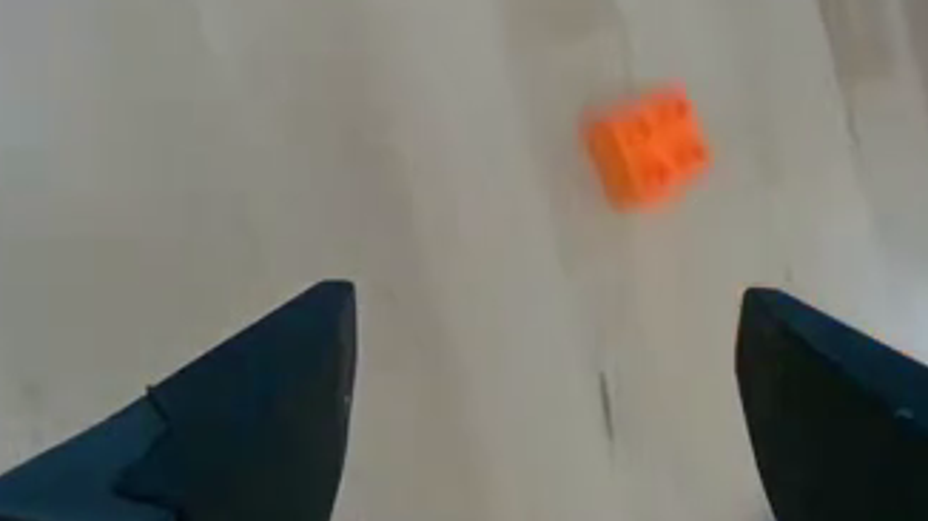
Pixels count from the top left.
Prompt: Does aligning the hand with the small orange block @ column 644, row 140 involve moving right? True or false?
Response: true

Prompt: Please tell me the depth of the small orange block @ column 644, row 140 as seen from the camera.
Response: about 301 mm

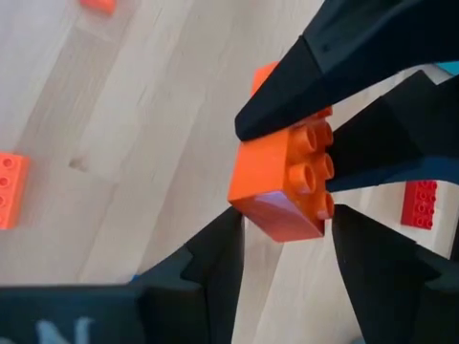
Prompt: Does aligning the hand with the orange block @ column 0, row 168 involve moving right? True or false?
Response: false

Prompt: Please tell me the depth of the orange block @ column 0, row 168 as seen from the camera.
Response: about 260 mm

